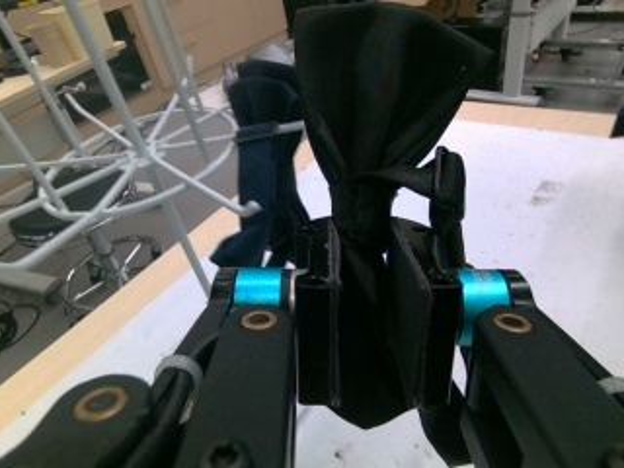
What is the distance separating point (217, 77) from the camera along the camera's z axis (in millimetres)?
2974

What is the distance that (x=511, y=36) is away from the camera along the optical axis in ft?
6.081

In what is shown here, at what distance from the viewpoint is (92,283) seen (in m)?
1.517

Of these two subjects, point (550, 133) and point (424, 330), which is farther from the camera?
point (550, 133)

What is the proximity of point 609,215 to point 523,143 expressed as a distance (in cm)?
16.3

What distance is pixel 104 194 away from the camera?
3.613ft

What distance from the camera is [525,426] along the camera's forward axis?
0.169 ft

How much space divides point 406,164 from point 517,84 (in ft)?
7.347

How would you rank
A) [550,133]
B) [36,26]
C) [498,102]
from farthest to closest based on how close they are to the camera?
[498,102] → [36,26] → [550,133]

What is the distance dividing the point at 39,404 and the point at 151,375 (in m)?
0.096

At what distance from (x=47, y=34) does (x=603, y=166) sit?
1.524m

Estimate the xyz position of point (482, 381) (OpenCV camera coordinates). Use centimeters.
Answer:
(2.8, 2.4, 6.8)

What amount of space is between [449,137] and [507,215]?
7.27 inches

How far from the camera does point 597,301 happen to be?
13.33 inches

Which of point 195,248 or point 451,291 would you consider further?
point 195,248

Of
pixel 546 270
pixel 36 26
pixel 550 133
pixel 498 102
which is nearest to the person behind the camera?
pixel 546 270

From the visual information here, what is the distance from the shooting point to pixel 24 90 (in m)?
1.210

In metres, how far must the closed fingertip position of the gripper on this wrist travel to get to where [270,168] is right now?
0.099

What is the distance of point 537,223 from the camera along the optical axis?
1.383 ft

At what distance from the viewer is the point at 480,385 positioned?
68 millimetres

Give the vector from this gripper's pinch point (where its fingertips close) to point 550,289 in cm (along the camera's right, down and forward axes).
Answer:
(19.2, 4.0, 24.2)

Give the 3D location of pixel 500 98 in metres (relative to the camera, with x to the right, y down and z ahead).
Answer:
(0.924, -0.665, 2.053)

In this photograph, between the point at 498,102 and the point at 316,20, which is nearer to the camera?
the point at 316,20

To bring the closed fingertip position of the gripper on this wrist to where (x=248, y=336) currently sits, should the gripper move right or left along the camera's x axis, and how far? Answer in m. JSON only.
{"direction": "left", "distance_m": 0.022}

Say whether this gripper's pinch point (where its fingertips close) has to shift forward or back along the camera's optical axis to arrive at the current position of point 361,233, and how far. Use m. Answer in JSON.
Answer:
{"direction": "back", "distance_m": 0.022}

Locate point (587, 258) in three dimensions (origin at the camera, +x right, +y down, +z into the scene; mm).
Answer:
(249, 22, 375)
